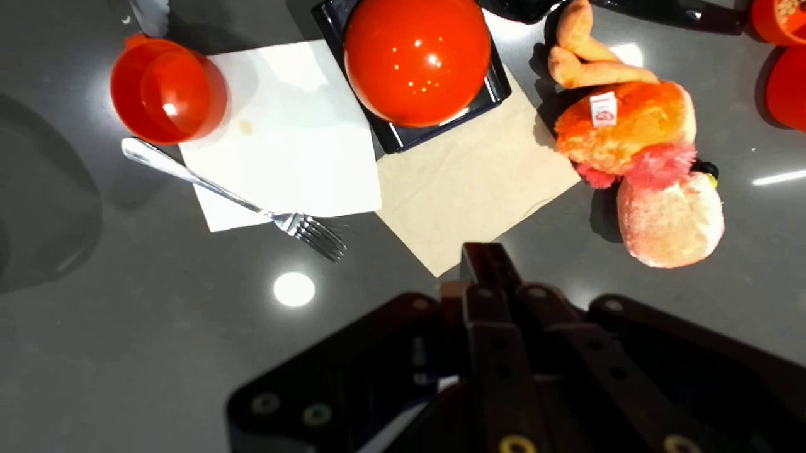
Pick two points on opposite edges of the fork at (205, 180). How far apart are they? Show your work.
True size: about 20.9 cm
Opposite edges: (123, 139), (345, 251)
Size in the image = sqrt((345 - 123)^2 + (251 - 139)^2) = 249 px
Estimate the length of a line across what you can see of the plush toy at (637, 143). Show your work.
True size: about 21.4 cm
Opposite edges: (557, 29), (713, 250)
Size in the image = sqrt((713 - 557)^2 + (250 - 29)^2) = 271 px
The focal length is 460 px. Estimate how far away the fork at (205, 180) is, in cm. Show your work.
Depth = focal length * true size / size in the image = 460 * 20.9 / 249 = 38.6 cm
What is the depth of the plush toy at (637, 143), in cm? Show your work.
Depth = focal length * true size / size in the image = 460 * 21.4 / 271 = 36.3 cm
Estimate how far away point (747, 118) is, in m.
0.400
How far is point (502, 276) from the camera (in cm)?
14.0
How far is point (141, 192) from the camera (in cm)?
41.0
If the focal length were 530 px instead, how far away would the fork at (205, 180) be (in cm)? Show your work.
Depth = focal length * true size / size in the image = 530 * 20.9 / 249 = 44.5 cm
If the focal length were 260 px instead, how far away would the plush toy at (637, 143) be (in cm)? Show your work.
Depth = focal length * true size / size in the image = 260 * 21.4 / 271 = 20.5 cm
